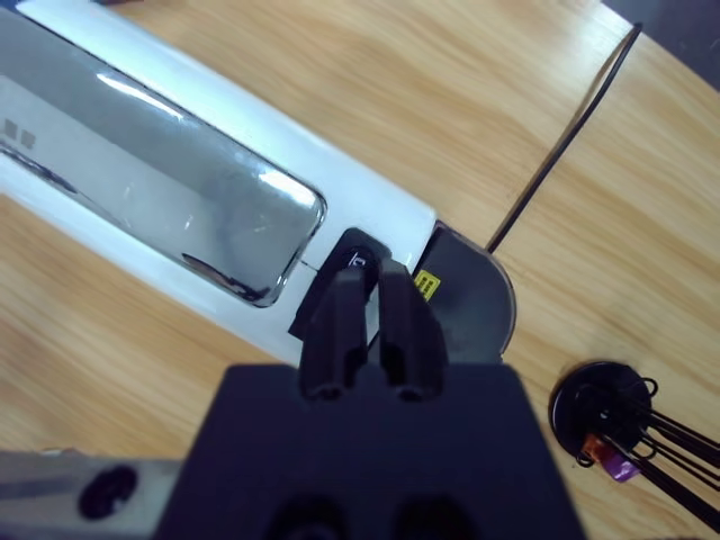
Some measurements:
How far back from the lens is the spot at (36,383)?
I'd say 34.7 cm.
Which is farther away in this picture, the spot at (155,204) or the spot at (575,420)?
The spot at (575,420).
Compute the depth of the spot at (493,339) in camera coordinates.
About 18.1 cm from the camera.
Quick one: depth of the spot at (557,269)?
It's roughly 34.7 cm from the lens.
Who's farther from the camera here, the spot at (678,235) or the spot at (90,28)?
I think the spot at (678,235).
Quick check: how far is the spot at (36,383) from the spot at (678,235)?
Close to 69.8 cm.
